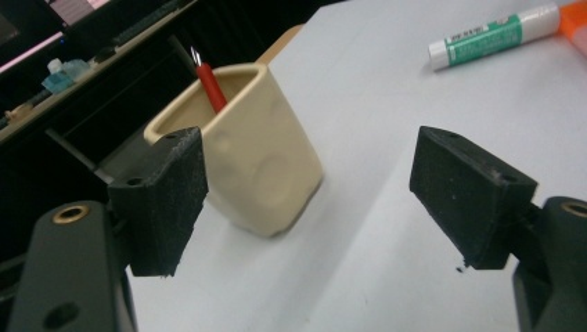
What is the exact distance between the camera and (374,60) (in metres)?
0.364

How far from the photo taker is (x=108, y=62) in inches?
39.57

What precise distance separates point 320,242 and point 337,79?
8.96 inches

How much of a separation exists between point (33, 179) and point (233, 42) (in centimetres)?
149.5

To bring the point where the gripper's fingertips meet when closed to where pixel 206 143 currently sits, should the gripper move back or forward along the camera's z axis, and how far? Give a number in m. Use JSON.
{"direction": "forward", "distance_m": 0.064}

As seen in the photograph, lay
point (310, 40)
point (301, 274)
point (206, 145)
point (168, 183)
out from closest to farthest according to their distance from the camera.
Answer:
point (168, 183)
point (206, 145)
point (301, 274)
point (310, 40)

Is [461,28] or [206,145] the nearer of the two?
[206,145]

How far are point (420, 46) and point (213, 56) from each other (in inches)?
78.58

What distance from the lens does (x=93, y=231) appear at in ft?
0.210

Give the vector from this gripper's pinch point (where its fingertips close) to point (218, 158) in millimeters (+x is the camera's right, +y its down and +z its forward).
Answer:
(-50, 0, 71)

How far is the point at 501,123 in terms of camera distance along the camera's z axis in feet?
0.712

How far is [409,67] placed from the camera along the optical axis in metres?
0.320

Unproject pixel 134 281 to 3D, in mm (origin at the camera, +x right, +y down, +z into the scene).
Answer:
(-146, 106, 274)

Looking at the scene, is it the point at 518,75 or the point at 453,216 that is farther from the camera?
the point at 518,75

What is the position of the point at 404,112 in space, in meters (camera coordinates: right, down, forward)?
(0.101, -0.049, 0.273)

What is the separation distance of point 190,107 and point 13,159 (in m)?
1.418

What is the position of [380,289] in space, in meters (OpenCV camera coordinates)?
(0.050, 0.072, 0.175)

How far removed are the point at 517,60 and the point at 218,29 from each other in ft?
7.030

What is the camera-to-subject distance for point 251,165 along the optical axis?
191 mm

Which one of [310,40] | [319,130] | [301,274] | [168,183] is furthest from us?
[310,40]

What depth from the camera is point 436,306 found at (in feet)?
0.513

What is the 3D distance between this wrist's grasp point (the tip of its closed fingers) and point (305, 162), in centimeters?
12.2

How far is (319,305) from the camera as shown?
0.606ft

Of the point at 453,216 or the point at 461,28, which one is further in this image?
the point at 461,28

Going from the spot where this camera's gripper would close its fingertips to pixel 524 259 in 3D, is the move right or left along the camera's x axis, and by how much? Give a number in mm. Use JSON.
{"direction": "right", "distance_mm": 52}

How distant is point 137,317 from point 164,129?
0.155 m

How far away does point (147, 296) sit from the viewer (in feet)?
0.834
